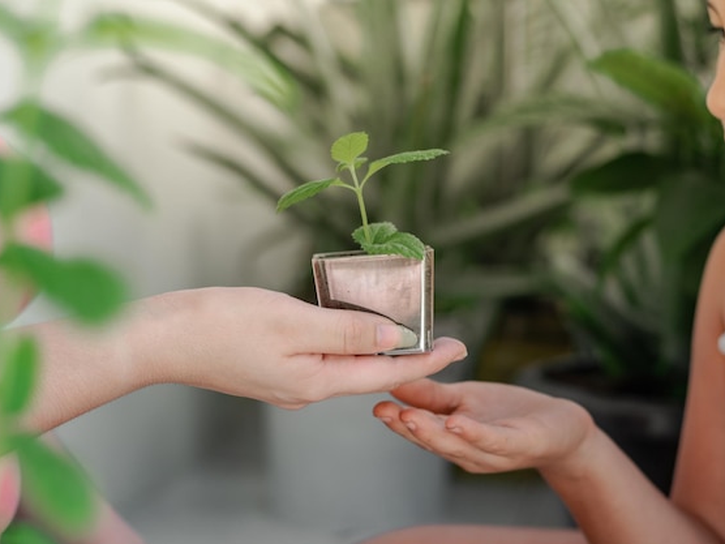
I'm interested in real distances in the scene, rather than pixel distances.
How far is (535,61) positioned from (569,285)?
0.72 m

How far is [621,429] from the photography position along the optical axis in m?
1.51

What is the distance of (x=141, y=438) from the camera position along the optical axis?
6.16ft

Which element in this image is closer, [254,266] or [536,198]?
[536,198]

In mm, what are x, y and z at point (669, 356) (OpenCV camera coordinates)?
(473, 130, 1567)

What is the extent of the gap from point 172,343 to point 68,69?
3.73 feet

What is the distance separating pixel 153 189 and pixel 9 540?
175 cm

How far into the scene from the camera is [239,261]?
2360 millimetres

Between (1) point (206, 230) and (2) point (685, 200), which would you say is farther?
(1) point (206, 230)

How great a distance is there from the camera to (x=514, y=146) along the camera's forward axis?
2.12m

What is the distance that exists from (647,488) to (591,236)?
49.8 inches

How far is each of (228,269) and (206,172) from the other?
0.79ft

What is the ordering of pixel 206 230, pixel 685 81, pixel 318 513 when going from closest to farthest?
pixel 685 81 < pixel 318 513 < pixel 206 230

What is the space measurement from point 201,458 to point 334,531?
1.38ft

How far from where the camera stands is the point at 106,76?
1690mm

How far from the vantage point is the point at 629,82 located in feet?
4.37

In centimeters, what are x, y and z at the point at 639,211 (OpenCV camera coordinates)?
(49, -11, 181)

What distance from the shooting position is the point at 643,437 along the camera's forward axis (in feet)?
4.93

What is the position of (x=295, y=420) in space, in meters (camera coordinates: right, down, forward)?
(-0.12, 0.26, 1.82)

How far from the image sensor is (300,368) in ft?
1.95

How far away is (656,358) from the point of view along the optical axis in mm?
1668

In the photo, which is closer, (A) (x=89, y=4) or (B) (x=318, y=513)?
(A) (x=89, y=4)

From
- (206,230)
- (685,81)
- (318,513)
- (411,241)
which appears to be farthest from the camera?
(206,230)
